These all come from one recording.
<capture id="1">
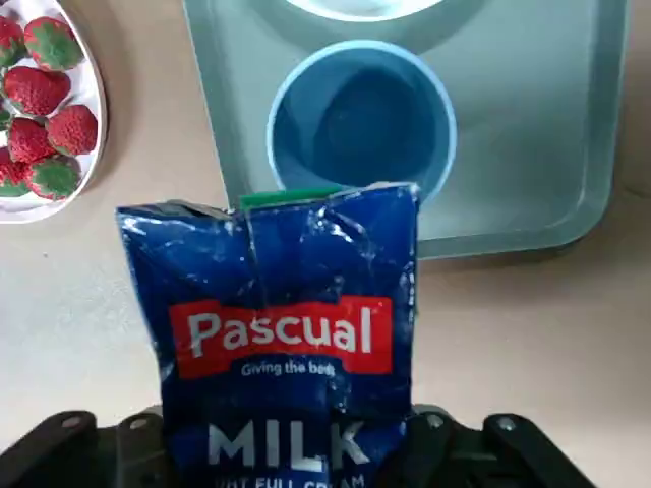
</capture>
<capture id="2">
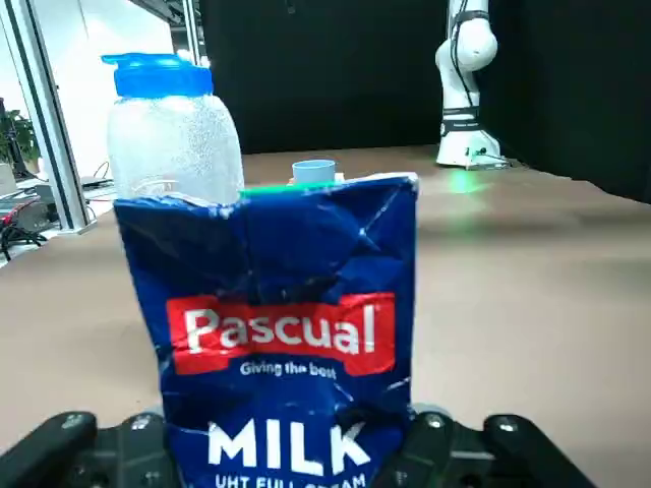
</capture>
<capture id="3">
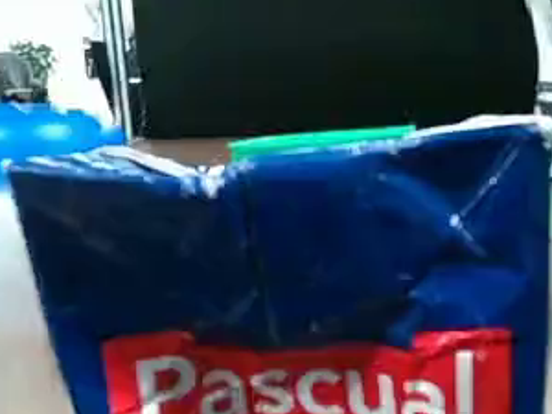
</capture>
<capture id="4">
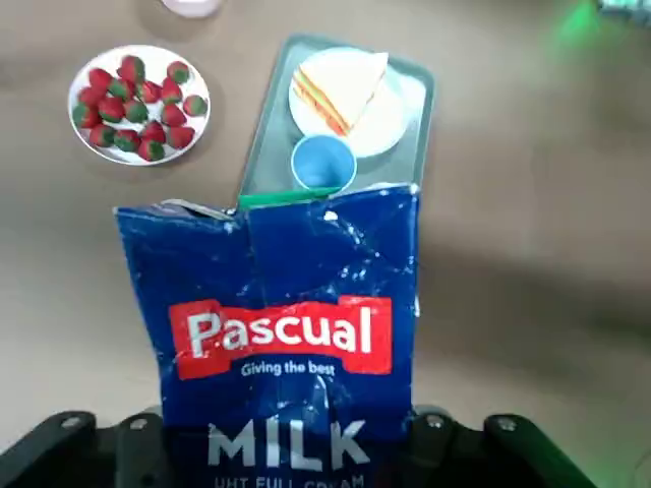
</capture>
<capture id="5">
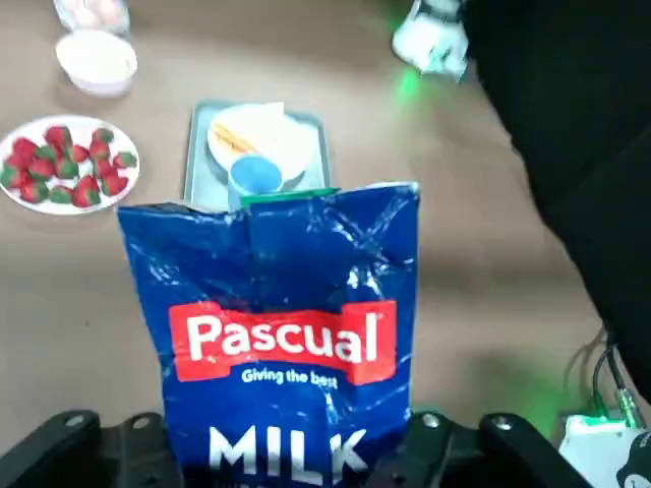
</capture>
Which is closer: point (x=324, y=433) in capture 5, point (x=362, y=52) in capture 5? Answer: Point (x=324, y=433) in capture 5.
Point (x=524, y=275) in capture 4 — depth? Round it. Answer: About 0.60m.
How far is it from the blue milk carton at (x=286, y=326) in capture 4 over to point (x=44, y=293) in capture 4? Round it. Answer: About 0.53m.
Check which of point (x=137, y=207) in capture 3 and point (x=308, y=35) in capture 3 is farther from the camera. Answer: Point (x=308, y=35) in capture 3.
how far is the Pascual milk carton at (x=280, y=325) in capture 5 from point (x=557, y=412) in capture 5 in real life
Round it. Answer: About 0.72m.
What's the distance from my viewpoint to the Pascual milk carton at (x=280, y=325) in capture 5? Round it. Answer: About 0.08m.
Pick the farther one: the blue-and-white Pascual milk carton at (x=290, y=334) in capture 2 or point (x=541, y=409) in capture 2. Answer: Point (x=541, y=409) in capture 2.
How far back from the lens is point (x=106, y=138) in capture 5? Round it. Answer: About 0.62m.
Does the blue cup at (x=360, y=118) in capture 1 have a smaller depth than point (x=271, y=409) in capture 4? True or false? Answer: False.
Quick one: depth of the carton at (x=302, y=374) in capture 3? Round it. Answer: About 0.09m.
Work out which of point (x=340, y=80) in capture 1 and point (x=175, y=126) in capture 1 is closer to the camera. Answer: Point (x=340, y=80) in capture 1.
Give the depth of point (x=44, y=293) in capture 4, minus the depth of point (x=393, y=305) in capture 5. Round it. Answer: 0.41m.
